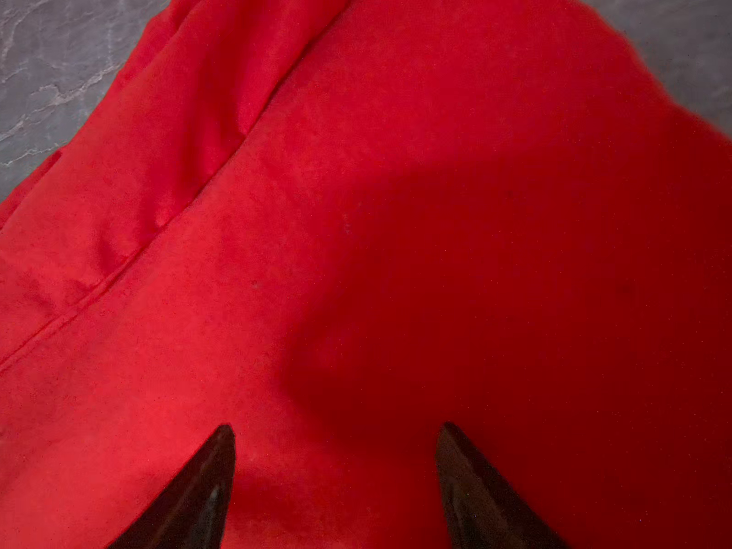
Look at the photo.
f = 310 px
Let me know whether point (255, 209) is farther from the camera than 20 centimeters. Yes or no? no
Let me know whether point (695, 19) is farther from the camera than 9 centimeters. Yes or no? yes
Let me know whether point (498, 187) is farther from the camera than 6 centimeters. Yes or no? yes
Let me know whether point (240, 379) is farther from the camera than 8 centimeters. Yes or no? yes
Let me know whether point (620, 26) is farther from the camera than 20 centimeters. Yes or no? no
Let me know whether point (15, 371) is farther from the camera than 9 centimeters. Yes or no? yes
